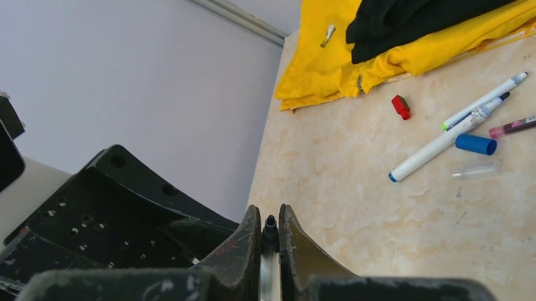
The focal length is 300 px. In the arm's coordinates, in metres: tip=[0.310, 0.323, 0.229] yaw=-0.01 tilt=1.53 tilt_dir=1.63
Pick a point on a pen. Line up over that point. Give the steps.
Pen: at (515, 80)
Going straight down, the gripper lands at: (499, 275)
Error right in the image ≈ 0.082 m
Error up in the image ≈ 0.147 m
Image right, in the arm's axes = (cos(yaw), sin(yaw)) = (cos(-0.01), sin(-0.01)) = (1.000, -0.010)
Image up, in the arm's axes = (-sin(yaw), cos(yaw)) = (0.010, 1.000)
Move = error right × image right + error up × image up = 0.082 × (1.000, -0.010) + 0.147 × (0.010, 1.000) = (0.083, 0.146) m
Target = tip + move = (0.310, 0.323) + (0.083, 0.146) = (0.393, 0.469) m
Length of the move = √(0.083² + 0.146²) = 0.168 m
Lined up to begin with (within 0.02 m)? 0.168 ≥ 0.02, so no
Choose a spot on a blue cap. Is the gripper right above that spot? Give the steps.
Blue cap: at (474, 143)
Going straight down, the gripper lands at: (499, 275)
Error right in the image ≈ 0.031 m (measured in the arm's xy plane; from this camera angle, the point appears left of the landing spot)
Error up in the image ≈ 0.108 m
Image right, in the arm's axes = (cos(yaw), sin(yaw)) = (cos(-0.01), sin(-0.01)) = (1.000, -0.010)
Image up, in the arm's axes = (-sin(yaw), cos(yaw)) = (0.010, 1.000)
Move = error right × image right + error up × image up = 0.031 × (1.000, -0.010) + 0.108 × (0.010, 1.000) = (0.032, 0.108) m
Target = tip + move = (0.310, 0.323) + (0.032, 0.108) = (0.342, 0.431) m
Length of the move = √(0.032² + 0.108²) = 0.113 m
Lined up (within 0.02 m)? 0.113 ≥ 0.02, so no
